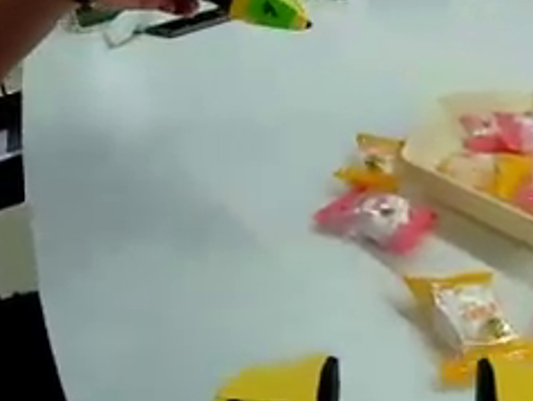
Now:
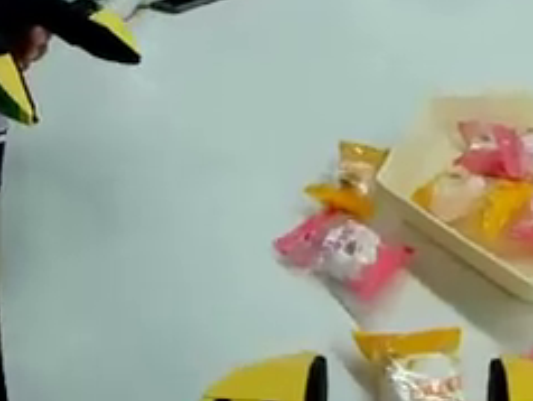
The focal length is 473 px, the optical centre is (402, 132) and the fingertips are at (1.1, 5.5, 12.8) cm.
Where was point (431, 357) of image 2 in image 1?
[473, 288]
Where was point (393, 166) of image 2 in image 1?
[411, 150]
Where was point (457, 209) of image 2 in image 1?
[474, 178]
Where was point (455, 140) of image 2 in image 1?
[459, 129]
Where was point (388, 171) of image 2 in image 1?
[408, 153]
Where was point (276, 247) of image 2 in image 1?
[315, 219]
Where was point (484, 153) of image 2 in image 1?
[487, 137]
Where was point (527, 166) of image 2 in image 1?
[527, 144]
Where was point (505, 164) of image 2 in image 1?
[507, 144]
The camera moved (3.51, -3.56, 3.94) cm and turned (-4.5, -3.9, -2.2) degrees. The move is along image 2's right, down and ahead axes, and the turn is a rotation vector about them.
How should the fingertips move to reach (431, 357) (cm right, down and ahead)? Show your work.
Match in image 1: (473, 288)
Lens distortion: too large to triangulate
Depth by eye ≈ 18.6 cm
Right of the camera ≈ 1.2 cm
Down from the camera ≈ 9.6 cm
Offset = (right, down, depth) - fingertips = (1.2, 9.6, 18.6) - (1.1, 5.5, 12.8) = (0.1, 4.1, 5.8) cm
Would the fingertips close on that exact spot? no
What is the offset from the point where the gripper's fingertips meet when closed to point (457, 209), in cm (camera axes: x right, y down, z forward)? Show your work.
Match in image 1: (474, 178)
Lens distortion: small
Corrected for the turn = (474, 178) rotated by (4.5, 3.9, 2.2) degrees = (506, 144)
Disparity in y = 144 - 209 = -65 px
Pixels from centre = 144 - 132 = 12 px
Depth = (focal length × move down - pixels from centre × move ahead) / disparity = (473 × (-3.56) - 12 × 3.94) / (-65) = (-1683.88 - 47.28) / (-65) = -1731.16 / (-65) = 26.6 cm
Right of the camera = (x - centre x) × depth / focal length = (457 - 402) × 26.6 / 473 = 3.1 cm
Down from the camera = (y - centre y) × depth / focal length = (209 - 132) × 26.6 / 473 = 4.3 cm
Offset = (right, down, depth) - fingertips = (3.1, 4.3, 26.6) - (1.1, 5.5, 12.8) = (2.0, -1.2, 13.8) cm
Would the fingertips close on that exact spot? no
